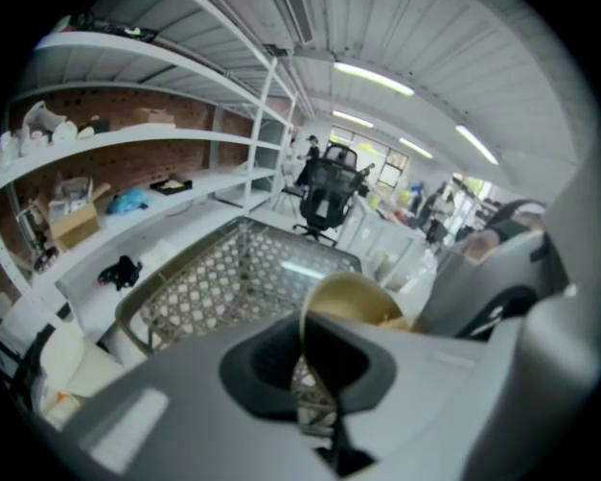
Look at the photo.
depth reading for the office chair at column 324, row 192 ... 129 cm
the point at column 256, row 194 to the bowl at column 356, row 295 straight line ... 235 cm
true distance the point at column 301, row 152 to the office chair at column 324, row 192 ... 389 cm
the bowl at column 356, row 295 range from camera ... 14 cm
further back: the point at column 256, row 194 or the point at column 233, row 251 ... The point at column 256, row 194
